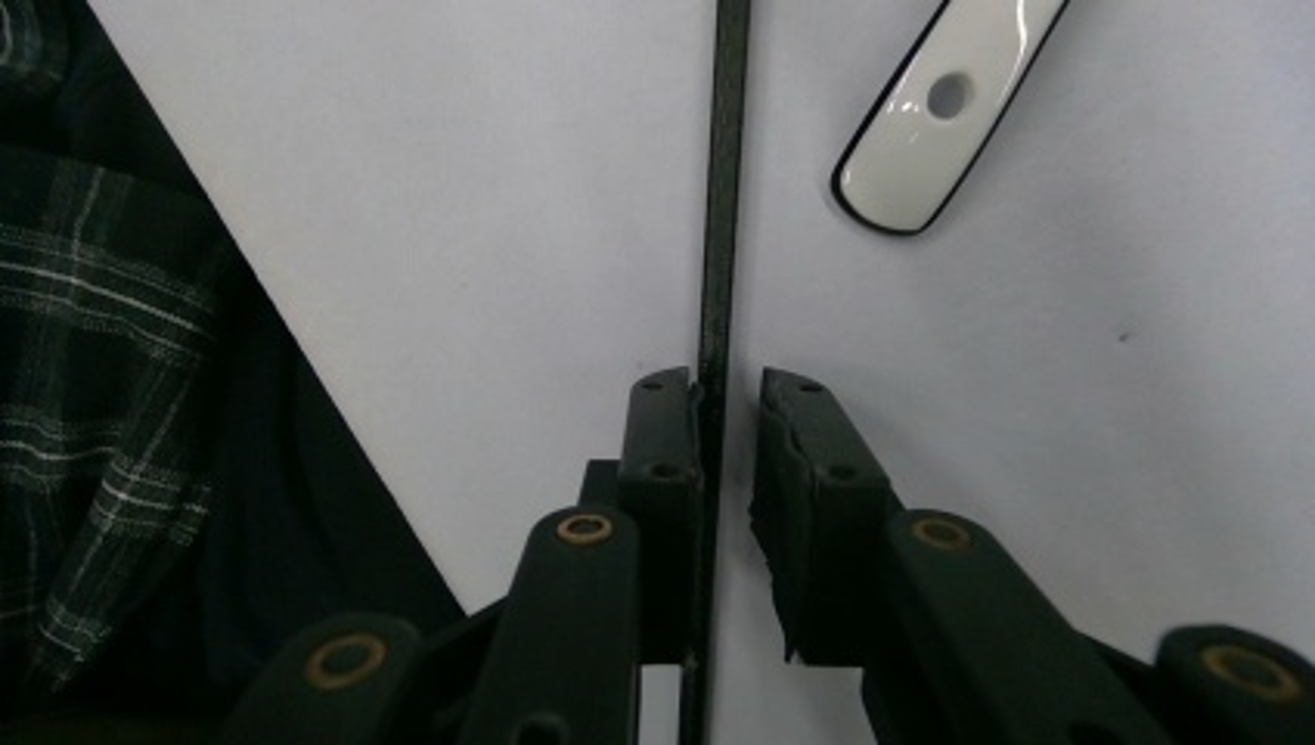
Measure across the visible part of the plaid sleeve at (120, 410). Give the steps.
Physical span ~ 13.4 cm
Edge pixels: (120, 178), (120, 622)
Apparent span = 622 - 178 = 444 px
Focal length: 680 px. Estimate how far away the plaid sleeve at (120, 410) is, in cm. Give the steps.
Distance from the camera = focal length * physical span / apparent span = 680 * 13.4 / 444 = 20.5 cm
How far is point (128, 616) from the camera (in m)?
0.206
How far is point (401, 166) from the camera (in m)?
0.110
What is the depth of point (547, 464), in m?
0.113
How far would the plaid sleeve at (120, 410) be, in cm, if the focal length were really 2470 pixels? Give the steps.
Distance from the camera = focal length * physical span / apparent span = 2470 * 13.4 / 444 = 74.5 cm
